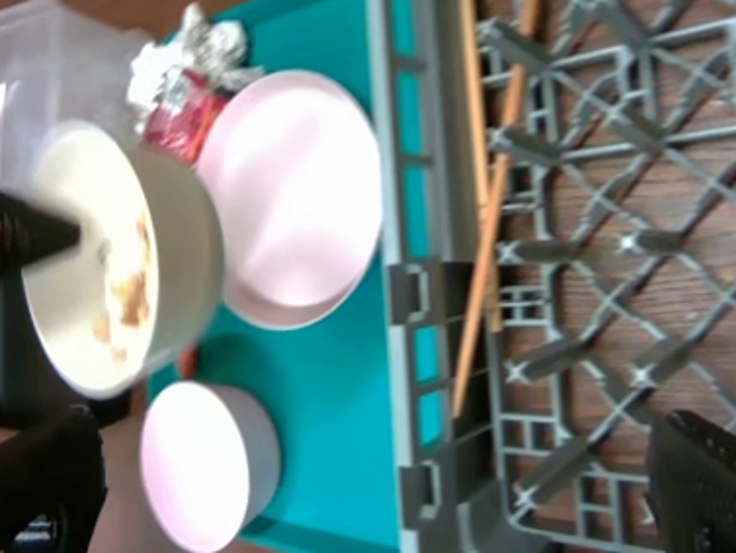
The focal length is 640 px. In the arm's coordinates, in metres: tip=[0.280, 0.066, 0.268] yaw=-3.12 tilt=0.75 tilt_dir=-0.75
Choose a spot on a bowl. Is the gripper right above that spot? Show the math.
Bowl: at (122, 297)
Where the gripper would land: (674, 308)
Offset right in the picture ≈ -0.232 m
Offset up in the picture ≈ 0.004 m
Picture right, in the arm's axes = (cos(yaw), sin(yaw)) = (cos(-3.12), sin(-3.12)) = (-1.000, -0.022)
Picture up, in the arm's axes = (-sin(yaw), cos(yaw)) = (0.022, -1.000)
Move = offset right × picture right + offset up × picture up = -0.232 × (-1.000, -0.022) + 0.004 × (0.022, -1.000) = (0.232, 0.001) m
Target = tip + move = (0.280, 0.066) + (0.232, 0.001) = (0.512, 0.067) m
Length of the move = √(0.232² + 0.001²) = 0.232 m
Lined up (within 0.02 m)? 0.232 ≥ 0.02, so no
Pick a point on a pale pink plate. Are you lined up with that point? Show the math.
Pale pink plate: at (291, 155)
Where the gripper would land: (674, 308)
Offset right in the picture ≈ -0.265 m
Offset up in the picture ≈ 0.101 m
Picture right, in the arm's axes = (cos(yaw), sin(yaw)) = (cos(-3.12), sin(-3.12)) = (-1.000, -0.022)
Picture up, in the arm's axes = (-sin(yaw), cos(yaw)) = (0.022, -1.000)
Move = offset right × picture right + offset up × picture up = -0.265 × (-1.000, -0.022) + 0.101 × (0.022, -1.000) = (0.267, -0.095) m
Target = tip + move = (0.280, 0.066) + (0.267, -0.095) = (0.547, -0.029) m
Length of the move = √(0.267² + (-0.095)²) = 0.283 m
Lined up (within 0.02 m)? 0.283 ≥ 0.02, so no
